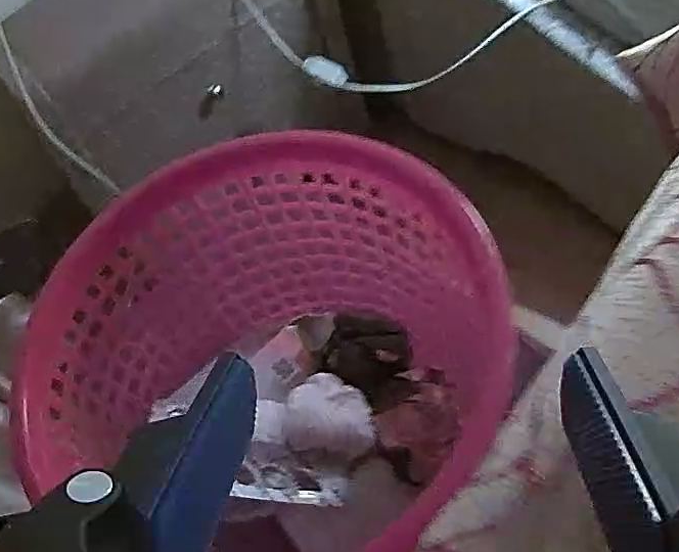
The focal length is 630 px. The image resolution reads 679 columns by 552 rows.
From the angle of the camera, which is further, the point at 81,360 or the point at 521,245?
the point at 521,245

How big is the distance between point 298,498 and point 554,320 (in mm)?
599

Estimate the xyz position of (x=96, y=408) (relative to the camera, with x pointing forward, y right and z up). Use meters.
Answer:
(0.285, -0.117, -0.065)

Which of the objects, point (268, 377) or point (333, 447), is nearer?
point (333, 447)

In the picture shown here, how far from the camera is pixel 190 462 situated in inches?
3.59

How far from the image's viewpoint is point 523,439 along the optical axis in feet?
0.425

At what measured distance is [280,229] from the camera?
31.6 centimetres

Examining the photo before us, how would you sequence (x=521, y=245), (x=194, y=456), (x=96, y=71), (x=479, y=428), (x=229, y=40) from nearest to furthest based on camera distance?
(x=194, y=456)
(x=479, y=428)
(x=96, y=71)
(x=229, y=40)
(x=521, y=245)

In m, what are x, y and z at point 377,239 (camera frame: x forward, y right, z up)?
(0.300, 0.018, 0.017)

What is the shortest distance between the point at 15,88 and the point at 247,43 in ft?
1.021

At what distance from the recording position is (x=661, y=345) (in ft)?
0.412

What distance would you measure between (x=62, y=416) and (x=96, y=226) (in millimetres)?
90

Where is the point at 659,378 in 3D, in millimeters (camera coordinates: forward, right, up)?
(122, 67, -23)

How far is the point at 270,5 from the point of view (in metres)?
0.777

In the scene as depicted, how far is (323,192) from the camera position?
0.294 metres

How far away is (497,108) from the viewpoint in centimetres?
80.9

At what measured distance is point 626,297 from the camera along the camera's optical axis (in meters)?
0.139

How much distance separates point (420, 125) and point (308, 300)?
71.4cm

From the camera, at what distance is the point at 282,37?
2.684 feet

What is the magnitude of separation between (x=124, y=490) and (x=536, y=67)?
724 millimetres

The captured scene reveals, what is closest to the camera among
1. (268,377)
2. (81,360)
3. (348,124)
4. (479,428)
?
(479,428)

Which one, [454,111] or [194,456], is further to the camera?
[454,111]

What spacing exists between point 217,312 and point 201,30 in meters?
0.529
